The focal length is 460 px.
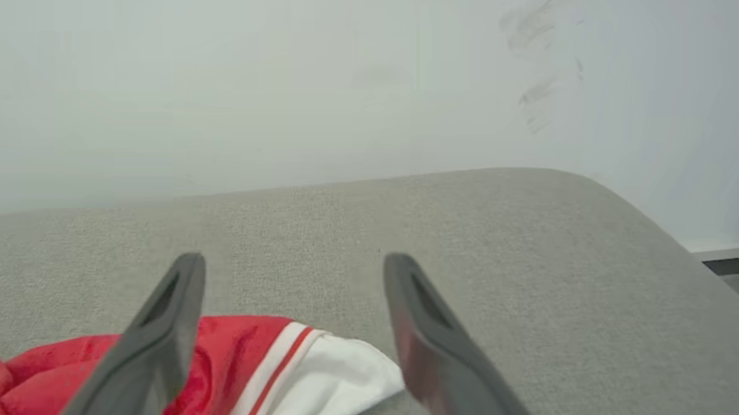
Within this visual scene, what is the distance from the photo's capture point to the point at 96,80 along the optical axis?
53.1 cm

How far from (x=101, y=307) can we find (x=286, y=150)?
371mm

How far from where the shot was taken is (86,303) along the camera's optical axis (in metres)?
0.305

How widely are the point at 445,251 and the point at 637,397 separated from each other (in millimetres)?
157

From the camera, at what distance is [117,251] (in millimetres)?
364

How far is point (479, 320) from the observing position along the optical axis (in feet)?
1.040

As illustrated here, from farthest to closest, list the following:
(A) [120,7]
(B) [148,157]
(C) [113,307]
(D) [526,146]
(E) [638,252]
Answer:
(D) [526,146] → (B) [148,157] → (A) [120,7] → (E) [638,252] → (C) [113,307]

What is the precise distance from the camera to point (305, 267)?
0.352 metres

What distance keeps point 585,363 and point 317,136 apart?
1.437 ft

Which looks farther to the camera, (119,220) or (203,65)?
(203,65)

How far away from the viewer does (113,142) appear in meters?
0.574

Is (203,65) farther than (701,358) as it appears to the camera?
Yes

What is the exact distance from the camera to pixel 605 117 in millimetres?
698

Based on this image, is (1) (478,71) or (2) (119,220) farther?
(1) (478,71)

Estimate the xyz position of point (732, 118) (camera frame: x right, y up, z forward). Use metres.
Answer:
(0.519, 0.126, 0.738)

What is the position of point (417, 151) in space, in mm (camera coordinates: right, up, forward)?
(65, 79, 668)

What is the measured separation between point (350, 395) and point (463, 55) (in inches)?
19.32

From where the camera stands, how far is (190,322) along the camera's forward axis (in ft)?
0.281

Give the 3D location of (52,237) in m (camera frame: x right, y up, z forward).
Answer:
(-0.302, -0.027, 0.388)

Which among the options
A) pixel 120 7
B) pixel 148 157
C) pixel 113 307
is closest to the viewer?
pixel 113 307

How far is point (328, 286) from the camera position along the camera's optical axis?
33.5cm

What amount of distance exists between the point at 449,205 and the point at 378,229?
0.081 meters

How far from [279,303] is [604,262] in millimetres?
253
